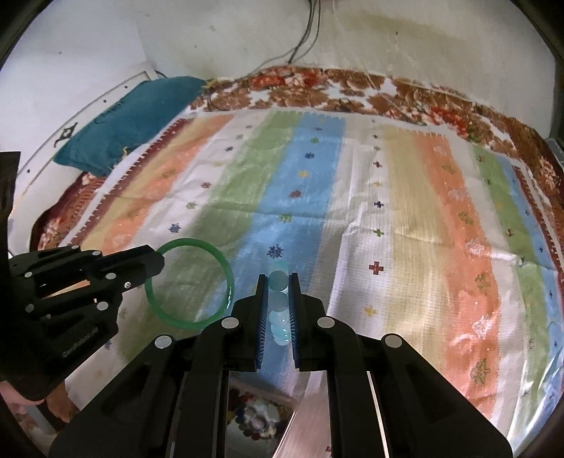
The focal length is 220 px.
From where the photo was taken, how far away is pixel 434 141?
0.438 m

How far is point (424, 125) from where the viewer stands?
0.486 m

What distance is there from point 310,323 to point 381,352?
3.1cm

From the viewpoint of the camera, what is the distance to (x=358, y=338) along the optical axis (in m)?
0.069

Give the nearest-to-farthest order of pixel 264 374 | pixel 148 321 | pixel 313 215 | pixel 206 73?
pixel 264 374
pixel 148 321
pixel 313 215
pixel 206 73

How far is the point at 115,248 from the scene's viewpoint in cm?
33.6

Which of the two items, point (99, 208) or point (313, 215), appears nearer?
point (313, 215)

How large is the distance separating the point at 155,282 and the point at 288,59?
35.02 inches

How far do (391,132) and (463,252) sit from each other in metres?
0.363

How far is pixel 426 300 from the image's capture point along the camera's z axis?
0.731 ft

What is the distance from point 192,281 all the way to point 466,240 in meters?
0.437

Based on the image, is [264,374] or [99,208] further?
[99,208]

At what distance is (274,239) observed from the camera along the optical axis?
0.316m

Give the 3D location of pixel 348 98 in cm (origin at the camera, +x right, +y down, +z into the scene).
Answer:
(21.9, -43.3, 59.1)

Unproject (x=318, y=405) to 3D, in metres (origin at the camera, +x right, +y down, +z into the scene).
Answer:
(0.039, 0.184, 0.171)

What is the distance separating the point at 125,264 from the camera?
0.379 feet

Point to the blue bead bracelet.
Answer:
[278,299]

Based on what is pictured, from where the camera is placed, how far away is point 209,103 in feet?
2.323
